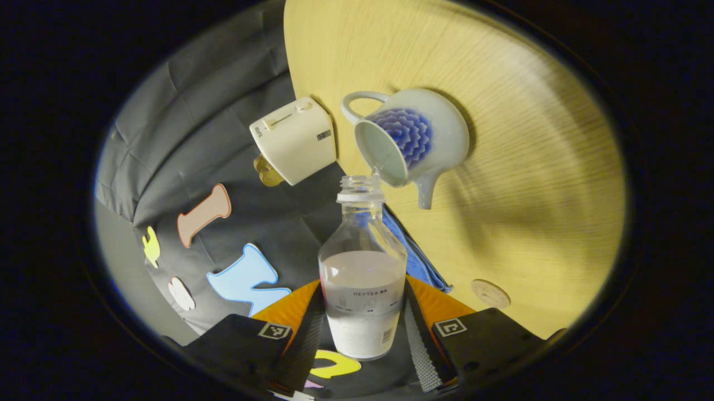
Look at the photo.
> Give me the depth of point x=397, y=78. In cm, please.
12.2 cm or so.
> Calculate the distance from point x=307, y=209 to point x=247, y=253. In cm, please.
That's roughly 24.0 cm.
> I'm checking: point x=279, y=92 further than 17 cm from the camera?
yes
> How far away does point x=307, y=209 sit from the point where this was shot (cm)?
Close to 48.7 cm.
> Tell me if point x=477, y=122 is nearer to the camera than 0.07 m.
no
